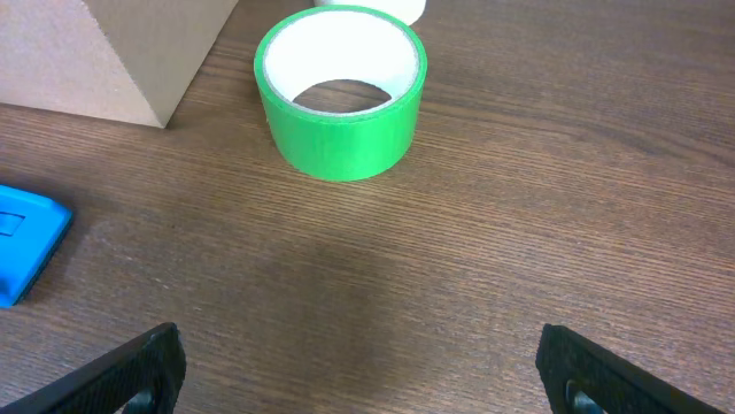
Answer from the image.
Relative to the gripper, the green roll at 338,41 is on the left.
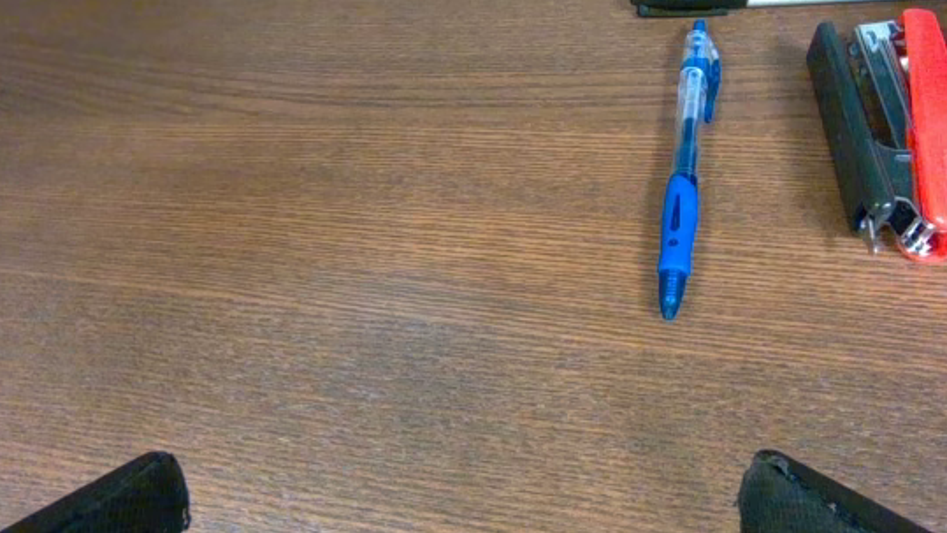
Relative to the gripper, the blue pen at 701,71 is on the right.
